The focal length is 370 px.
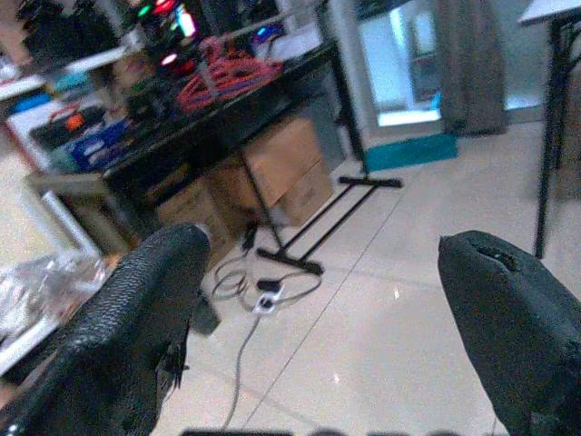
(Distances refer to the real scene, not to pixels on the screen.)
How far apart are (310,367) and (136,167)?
761 mm

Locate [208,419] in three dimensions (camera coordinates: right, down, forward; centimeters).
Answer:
(-24.3, 56.3, 102.9)

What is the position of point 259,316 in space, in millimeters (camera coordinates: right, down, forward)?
(-125, 345, 1289)

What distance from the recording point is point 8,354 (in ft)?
3.79

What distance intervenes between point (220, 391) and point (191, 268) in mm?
1137

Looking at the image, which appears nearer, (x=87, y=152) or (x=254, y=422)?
(x=254, y=422)

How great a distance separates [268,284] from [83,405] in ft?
4.16

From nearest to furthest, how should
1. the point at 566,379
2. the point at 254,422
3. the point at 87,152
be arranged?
the point at 566,379 < the point at 254,422 < the point at 87,152

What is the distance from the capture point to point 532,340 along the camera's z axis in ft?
0.22

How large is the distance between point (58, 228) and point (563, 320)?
5.794 ft

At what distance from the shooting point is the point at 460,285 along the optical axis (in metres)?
0.09

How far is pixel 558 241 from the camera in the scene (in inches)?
45.08

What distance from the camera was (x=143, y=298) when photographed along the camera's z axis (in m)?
0.07

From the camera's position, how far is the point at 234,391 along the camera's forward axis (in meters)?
1.07

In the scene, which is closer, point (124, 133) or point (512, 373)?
point (512, 373)

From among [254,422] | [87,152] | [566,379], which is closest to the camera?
[566,379]

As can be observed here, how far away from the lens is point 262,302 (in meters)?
1.27

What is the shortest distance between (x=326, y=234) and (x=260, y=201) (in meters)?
0.35

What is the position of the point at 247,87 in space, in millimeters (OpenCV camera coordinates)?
(-155, -418, 1195)

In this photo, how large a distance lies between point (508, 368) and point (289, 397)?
1041mm

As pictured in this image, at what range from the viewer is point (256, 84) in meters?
1.19

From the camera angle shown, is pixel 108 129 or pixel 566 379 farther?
pixel 108 129

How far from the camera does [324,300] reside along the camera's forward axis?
1255 millimetres
